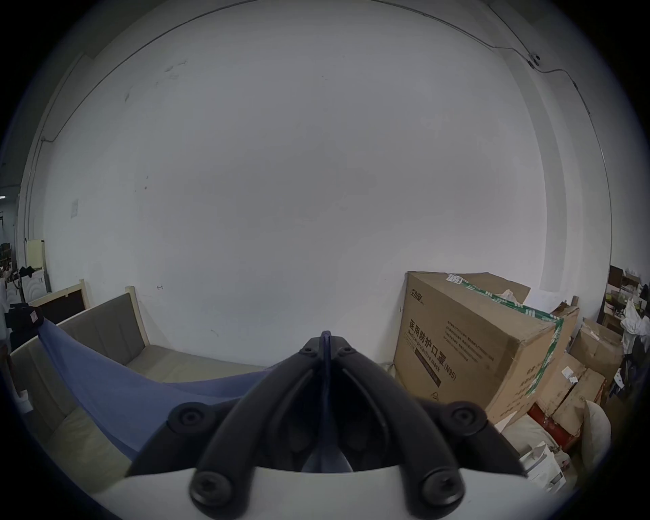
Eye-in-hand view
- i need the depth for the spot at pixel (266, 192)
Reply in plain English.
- The distance between the lens and the spot at pixel (266, 192) is 29.1 inches.
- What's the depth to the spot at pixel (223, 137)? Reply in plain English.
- The spot at pixel (223, 137) has a depth from the camera of 26.9 inches.
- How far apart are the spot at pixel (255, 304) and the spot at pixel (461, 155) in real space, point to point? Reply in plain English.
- A string stretched from the spot at pixel (255, 304) to the spot at pixel (461, 155) would measure 49.3 inches.
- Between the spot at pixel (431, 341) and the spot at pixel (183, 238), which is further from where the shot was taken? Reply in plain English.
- Between the spot at pixel (183, 238) and the spot at pixel (431, 341), the one lying at greater depth is the spot at pixel (183, 238).
